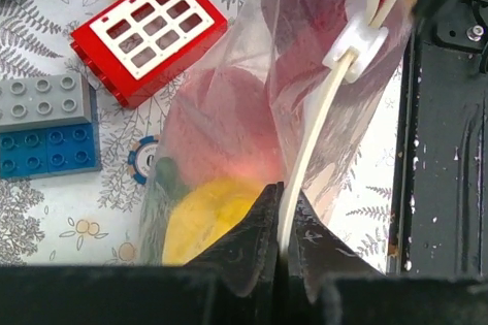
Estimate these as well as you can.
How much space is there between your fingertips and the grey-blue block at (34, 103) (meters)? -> 0.229 m.
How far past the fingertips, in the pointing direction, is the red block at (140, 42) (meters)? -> 0.181 m.
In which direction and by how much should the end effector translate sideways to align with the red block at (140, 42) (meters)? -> 0.107 m left.
